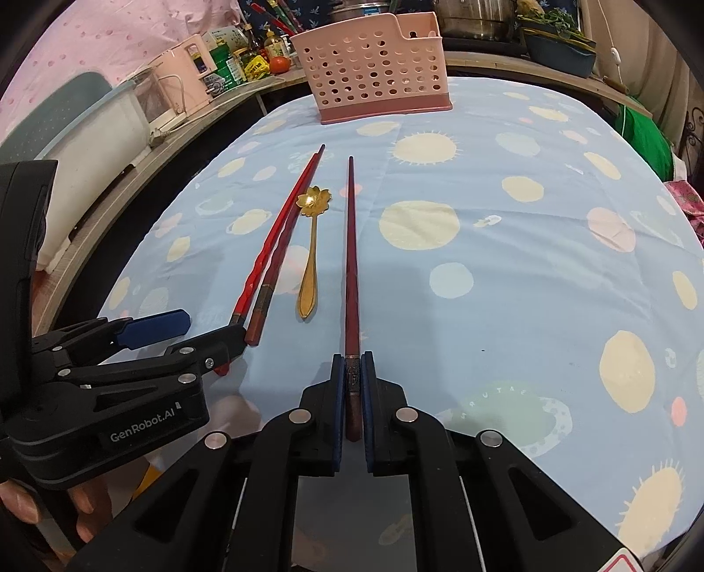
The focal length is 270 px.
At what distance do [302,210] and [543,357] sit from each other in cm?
19.2

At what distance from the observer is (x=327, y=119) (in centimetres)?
33.0

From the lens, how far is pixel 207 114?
1.324 ft

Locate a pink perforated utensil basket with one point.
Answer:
(374, 66)

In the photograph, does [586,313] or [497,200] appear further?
[497,200]

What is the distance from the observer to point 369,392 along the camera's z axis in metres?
0.094

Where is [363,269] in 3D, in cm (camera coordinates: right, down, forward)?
(0.6, -1.6, 16.3)

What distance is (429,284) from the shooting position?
146mm

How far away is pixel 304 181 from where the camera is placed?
238 mm

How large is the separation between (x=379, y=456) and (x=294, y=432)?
0.025 metres

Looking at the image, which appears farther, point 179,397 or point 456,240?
point 456,240

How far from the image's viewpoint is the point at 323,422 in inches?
3.13

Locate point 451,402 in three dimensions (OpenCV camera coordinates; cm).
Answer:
(4.3, 4.7, 10.9)

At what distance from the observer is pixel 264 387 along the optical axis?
13.5 cm

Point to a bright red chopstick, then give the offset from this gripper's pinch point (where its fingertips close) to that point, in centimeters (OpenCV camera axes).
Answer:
(255, 276), offset (-6.9, -5.0, 5.0)

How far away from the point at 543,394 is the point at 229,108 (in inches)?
26.33

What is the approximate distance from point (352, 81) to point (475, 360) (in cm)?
34.6

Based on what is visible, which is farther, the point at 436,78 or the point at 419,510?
the point at 436,78

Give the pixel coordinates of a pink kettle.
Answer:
[185,74]

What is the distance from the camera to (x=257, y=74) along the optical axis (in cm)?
70.8

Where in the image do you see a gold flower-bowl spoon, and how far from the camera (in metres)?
[310,246], 0.186 metres
